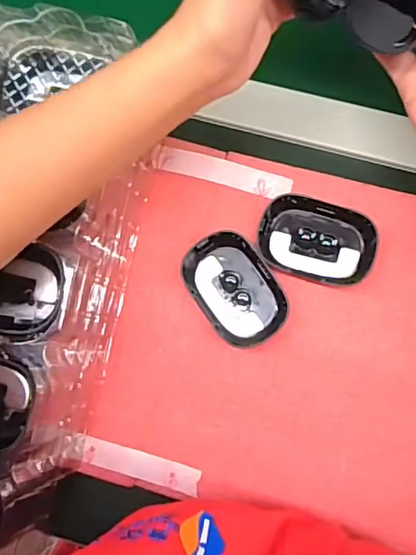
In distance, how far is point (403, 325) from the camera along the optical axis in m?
0.404

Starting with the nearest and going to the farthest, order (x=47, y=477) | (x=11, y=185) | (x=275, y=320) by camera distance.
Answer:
(x=11, y=185)
(x=47, y=477)
(x=275, y=320)

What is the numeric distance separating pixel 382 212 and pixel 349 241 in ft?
0.108

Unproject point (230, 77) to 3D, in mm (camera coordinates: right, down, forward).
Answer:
(13, -117, 318)

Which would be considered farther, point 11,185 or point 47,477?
point 47,477

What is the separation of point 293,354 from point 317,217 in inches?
4.23

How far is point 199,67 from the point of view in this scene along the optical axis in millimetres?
297

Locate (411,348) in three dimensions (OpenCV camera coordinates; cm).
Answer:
(15.4, 5.4, 40.2)

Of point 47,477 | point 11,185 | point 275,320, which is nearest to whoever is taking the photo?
point 11,185

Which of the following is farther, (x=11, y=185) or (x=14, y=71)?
(x=14, y=71)

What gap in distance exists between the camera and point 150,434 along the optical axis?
416mm

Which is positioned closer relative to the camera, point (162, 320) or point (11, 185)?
point (11, 185)

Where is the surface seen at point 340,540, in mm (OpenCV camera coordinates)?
(77, 154, 309)

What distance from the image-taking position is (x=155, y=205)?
0.439 m

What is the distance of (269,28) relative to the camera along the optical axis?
341mm

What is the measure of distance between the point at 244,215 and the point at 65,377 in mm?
181

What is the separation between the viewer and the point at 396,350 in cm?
40.3

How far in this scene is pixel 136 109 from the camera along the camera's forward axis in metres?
0.302

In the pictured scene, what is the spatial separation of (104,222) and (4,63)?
5.46 inches

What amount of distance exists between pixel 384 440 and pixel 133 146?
10.88 inches

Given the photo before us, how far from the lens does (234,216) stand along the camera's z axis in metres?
0.431

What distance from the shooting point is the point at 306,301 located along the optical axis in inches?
16.30

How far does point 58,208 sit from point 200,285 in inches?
5.16
